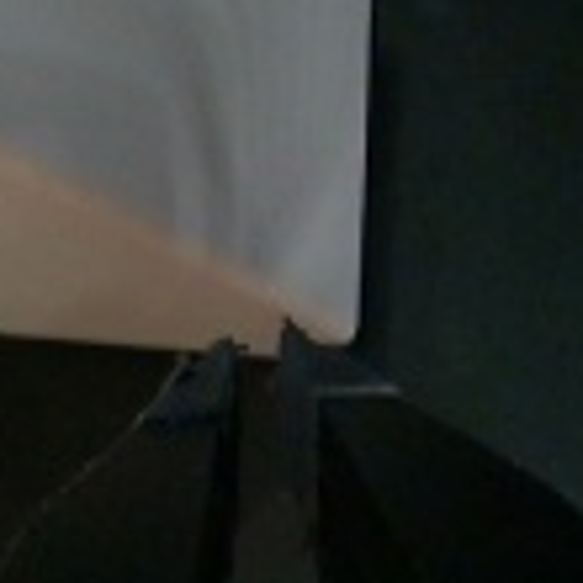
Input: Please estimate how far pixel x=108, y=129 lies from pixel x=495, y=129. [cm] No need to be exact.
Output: Around 12 cm
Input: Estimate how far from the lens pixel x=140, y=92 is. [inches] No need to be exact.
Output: Around 6 in
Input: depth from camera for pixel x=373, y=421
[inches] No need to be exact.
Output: Around 4 in
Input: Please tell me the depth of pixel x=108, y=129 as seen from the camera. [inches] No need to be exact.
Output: Around 6 in
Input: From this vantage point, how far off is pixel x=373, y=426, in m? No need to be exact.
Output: Around 0.11 m
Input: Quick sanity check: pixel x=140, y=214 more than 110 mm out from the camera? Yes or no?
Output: Yes
